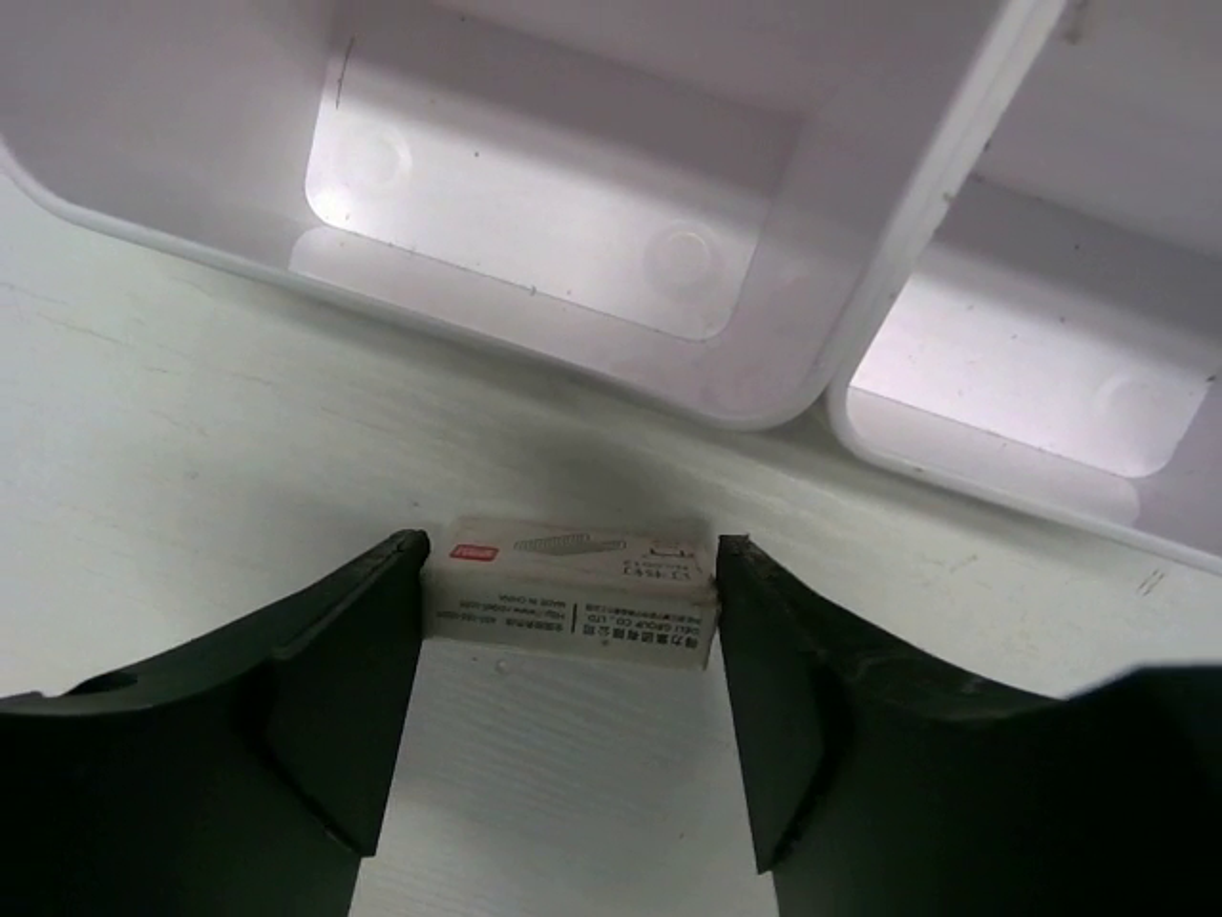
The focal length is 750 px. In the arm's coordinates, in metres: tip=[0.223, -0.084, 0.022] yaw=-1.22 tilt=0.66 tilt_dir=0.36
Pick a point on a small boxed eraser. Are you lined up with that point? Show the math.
Small boxed eraser: pixel (631, 597)
Spot straight below the gripper: (569, 550)
Error right in the picture ≈ 0.012 m
Error up in the picture ≈ -0.002 m
Picture right, in the arm's axes = (cos(yaw), sin(yaw)) = (cos(-1.22), sin(-1.22)) = (0.344, -0.939)
Picture up, in the arm's axes = (-sin(yaw), cos(yaw)) = (0.939, 0.344)
Move = error right * picture right + error up * picture up = 0.012 * (0.344, -0.939) + (-0.002) * (0.939, 0.344) = (0.002, -0.012) m
Goal = tip + move = (0.223, -0.084) + (0.002, -0.012) = (0.225, -0.096) m
Distance to move = sqrt(0.002^2 + (-0.012)^2) = 0.012 m
Lined up (within 0.02 m)? 0.012 < 0.02, so yes
